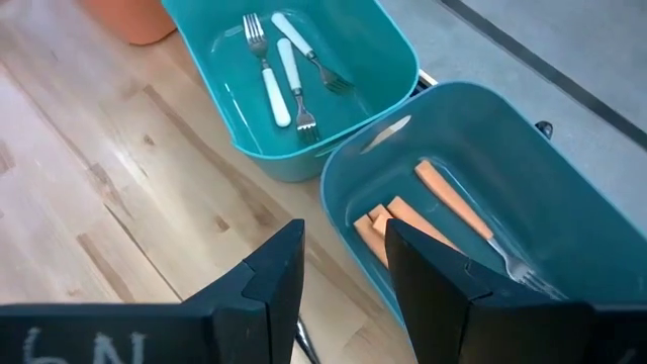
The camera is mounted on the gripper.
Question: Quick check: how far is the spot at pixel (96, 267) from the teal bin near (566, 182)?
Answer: They're about 18.2 inches apart.

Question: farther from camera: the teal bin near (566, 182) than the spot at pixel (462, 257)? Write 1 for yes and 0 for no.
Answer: 1

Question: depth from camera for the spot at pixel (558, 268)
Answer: About 12.4 inches.

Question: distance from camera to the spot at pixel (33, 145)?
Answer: Around 15.8 inches.

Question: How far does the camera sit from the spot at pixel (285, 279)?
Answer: Looks like 2.7 inches.

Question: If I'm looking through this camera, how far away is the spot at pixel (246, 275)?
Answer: Looks like 2.6 inches.

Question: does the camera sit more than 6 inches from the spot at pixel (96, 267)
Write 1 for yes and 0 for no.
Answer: 1

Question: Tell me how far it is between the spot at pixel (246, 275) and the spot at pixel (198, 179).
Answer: Roughly 13.6 inches.

